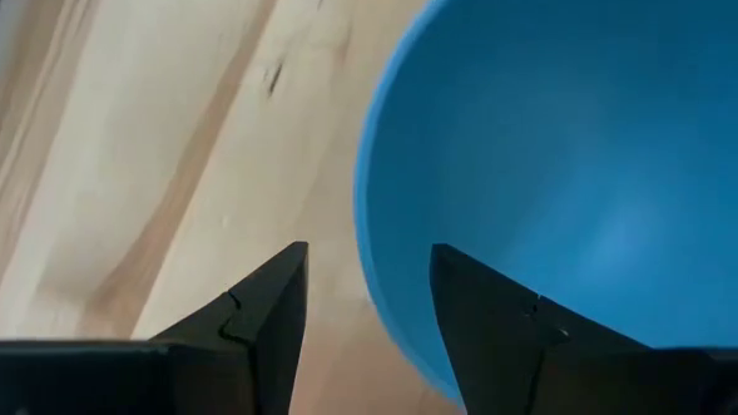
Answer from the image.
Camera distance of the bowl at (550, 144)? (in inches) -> 6.3 in
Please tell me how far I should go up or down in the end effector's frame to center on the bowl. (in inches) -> up by 0.7 in
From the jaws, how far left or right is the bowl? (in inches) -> right by 2.9 in
